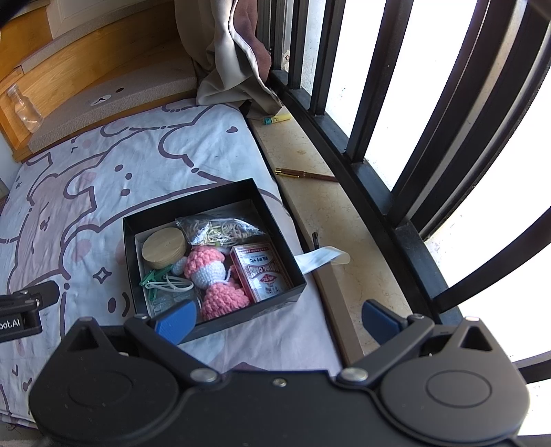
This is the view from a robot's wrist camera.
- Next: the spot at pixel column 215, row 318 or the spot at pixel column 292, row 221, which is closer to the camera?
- The spot at pixel column 215, row 318
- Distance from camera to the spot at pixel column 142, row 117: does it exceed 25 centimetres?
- Yes
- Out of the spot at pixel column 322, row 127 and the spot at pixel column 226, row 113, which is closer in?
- The spot at pixel column 322, row 127
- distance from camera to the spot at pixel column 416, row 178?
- 26.6 centimetres
